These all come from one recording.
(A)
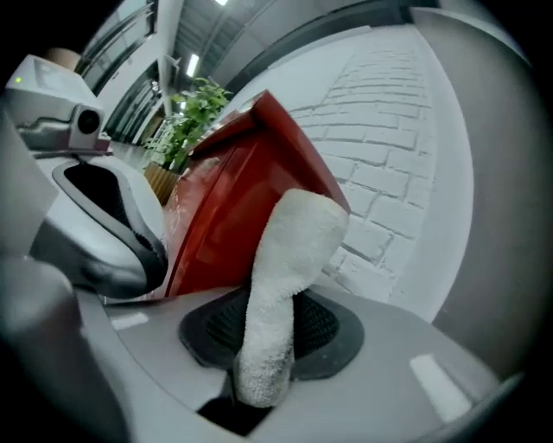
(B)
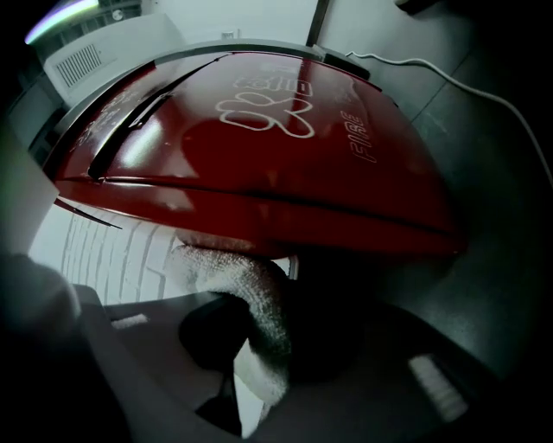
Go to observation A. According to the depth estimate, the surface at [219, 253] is 7.2 cm from the camera.
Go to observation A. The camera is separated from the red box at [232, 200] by 7.0 cm.
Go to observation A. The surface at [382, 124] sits 23.8 cm from the camera.
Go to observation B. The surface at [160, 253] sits 23.6 cm from the camera.
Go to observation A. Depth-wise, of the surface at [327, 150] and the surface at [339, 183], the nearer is the surface at [339, 183].
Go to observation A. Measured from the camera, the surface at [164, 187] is 112.3 cm away.
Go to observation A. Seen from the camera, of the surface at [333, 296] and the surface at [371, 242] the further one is the surface at [371, 242].
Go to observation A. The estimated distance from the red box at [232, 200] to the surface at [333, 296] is 8.4 cm.
